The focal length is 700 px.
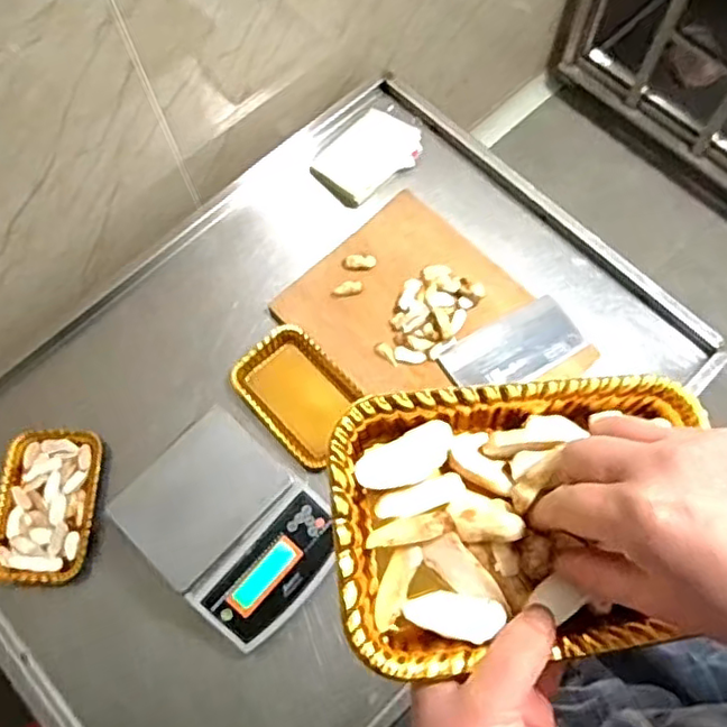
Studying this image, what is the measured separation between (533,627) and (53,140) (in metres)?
0.76

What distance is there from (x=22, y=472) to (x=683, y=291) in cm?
131.7

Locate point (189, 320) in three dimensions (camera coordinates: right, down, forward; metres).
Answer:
(-0.243, -0.060, 0.975)

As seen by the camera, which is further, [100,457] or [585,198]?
[585,198]

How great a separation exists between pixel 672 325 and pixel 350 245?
456 mm

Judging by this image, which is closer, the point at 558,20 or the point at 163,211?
the point at 163,211

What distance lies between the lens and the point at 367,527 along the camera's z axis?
0.33 m

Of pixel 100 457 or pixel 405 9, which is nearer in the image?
pixel 100 457

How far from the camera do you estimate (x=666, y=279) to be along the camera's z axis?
1518 mm

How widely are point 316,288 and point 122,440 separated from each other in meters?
0.33

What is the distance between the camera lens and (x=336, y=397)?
93.1 centimetres

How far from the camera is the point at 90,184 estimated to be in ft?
2.94

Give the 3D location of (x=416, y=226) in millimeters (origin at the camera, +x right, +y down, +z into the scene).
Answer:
(77, -198, 1008)

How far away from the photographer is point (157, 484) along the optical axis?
786 mm

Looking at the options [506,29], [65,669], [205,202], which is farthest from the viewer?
[506,29]

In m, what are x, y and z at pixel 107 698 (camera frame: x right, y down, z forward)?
(-0.296, 0.387, 0.811)

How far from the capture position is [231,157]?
3.388 ft

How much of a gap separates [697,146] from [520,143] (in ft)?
1.26

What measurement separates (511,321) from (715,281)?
0.80 metres

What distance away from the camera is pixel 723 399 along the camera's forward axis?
1.37 m

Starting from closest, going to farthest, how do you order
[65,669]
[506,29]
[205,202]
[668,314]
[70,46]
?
[70,46], [65,669], [668,314], [205,202], [506,29]

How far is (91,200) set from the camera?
916 millimetres

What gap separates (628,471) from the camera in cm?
27.3
